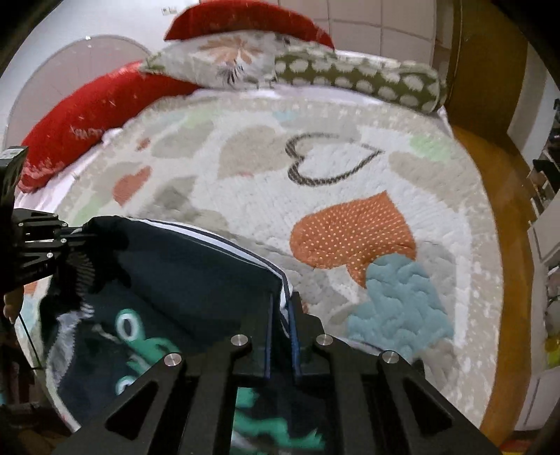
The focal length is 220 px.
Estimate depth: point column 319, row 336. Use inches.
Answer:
Roughly 3.0 in.
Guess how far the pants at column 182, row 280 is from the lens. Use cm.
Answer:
Roughly 15.0 cm.
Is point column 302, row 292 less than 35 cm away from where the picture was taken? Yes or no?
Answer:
Yes.
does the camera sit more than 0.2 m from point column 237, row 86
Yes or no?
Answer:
Yes.
